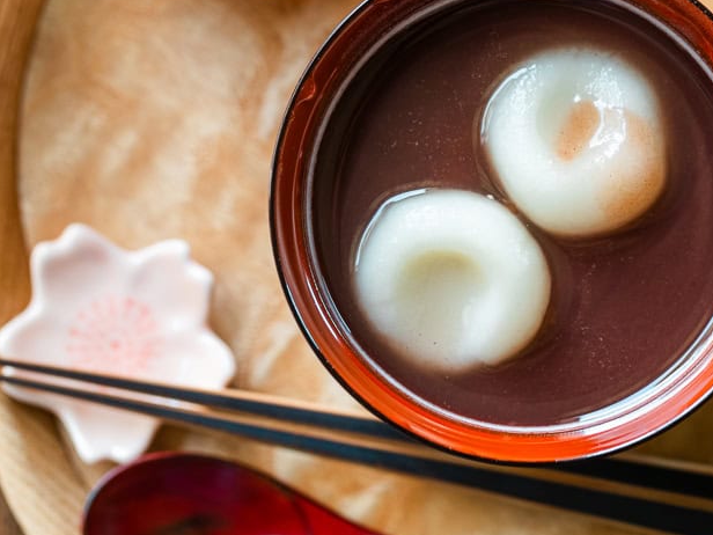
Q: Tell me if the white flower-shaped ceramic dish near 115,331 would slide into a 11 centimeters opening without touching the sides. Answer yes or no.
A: yes
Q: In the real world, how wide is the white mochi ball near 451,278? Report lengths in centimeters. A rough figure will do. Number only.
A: 4
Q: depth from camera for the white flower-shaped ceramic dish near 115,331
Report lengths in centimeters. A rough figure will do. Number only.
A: 40
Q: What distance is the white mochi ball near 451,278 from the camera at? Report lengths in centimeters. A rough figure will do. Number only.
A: 35
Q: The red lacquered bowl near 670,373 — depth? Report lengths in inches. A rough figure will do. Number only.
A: 14
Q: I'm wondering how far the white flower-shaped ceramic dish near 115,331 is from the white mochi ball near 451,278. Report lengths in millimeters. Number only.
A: 91
